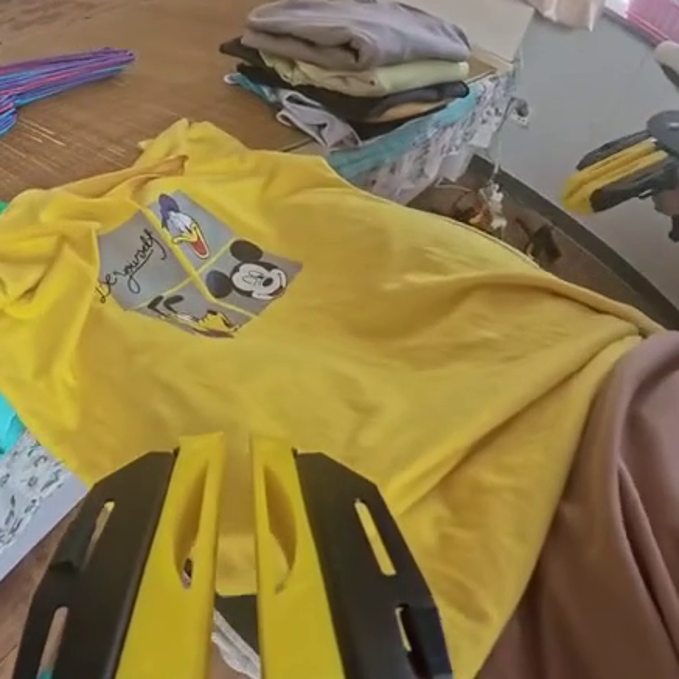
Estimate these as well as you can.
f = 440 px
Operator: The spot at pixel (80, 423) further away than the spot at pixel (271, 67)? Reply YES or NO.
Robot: NO
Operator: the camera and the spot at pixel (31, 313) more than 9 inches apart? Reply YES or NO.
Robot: YES
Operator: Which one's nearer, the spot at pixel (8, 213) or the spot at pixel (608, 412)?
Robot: the spot at pixel (608, 412)
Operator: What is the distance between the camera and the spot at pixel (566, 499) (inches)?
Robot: 9.4 inches
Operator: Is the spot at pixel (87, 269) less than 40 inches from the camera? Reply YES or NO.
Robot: YES
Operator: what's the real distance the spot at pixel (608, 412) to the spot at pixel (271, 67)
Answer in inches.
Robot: 29.7 inches
